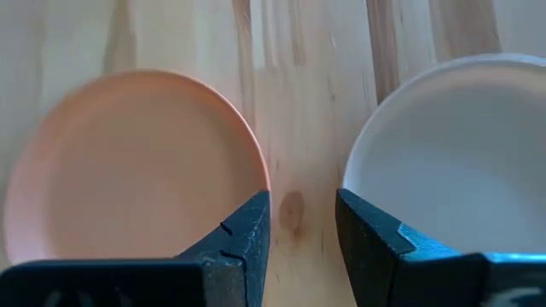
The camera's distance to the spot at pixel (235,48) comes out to 211mm.
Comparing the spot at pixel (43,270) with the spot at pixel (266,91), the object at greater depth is the spot at pixel (266,91).
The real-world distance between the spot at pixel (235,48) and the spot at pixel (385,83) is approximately 114mm.
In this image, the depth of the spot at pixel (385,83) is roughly 198mm.
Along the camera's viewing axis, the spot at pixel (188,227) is 197mm out.
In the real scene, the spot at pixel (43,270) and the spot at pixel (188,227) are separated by 170mm, point to point.
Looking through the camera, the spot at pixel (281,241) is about 191mm away.
